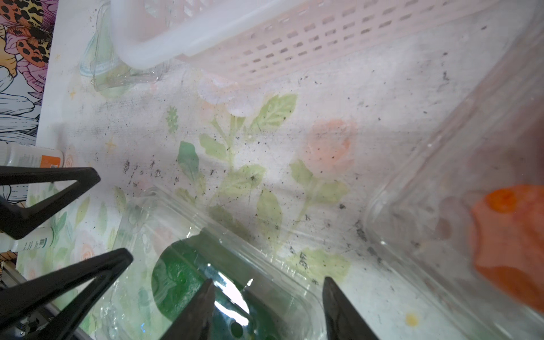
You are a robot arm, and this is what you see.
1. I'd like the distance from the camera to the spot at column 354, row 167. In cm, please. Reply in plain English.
In camera coordinates, the spot at column 354, row 167 has a depth of 15.1 cm.
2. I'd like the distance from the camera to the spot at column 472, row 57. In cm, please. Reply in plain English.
In camera coordinates, the spot at column 472, row 57 has a depth of 12.6 cm.
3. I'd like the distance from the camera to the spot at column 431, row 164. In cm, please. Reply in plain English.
In camera coordinates, the spot at column 431, row 164 has a depth of 13.1 cm.
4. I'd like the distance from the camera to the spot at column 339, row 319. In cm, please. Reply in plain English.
In camera coordinates, the spot at column 339, row 319 has a depth of 7.1 cm.
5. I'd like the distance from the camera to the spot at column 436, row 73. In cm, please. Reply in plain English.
In camera coordinates, the spot at column 436, row 73 has a depth of 13.4 cm.
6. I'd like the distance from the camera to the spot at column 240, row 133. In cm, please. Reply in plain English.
In camera coordinates, the spot at column 240, row 133 has a depth of 19.8 cm.
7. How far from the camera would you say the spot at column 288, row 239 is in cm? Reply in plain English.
From where the picture was taken, the spot at column 288, row 239 is about 16.9 cm away.
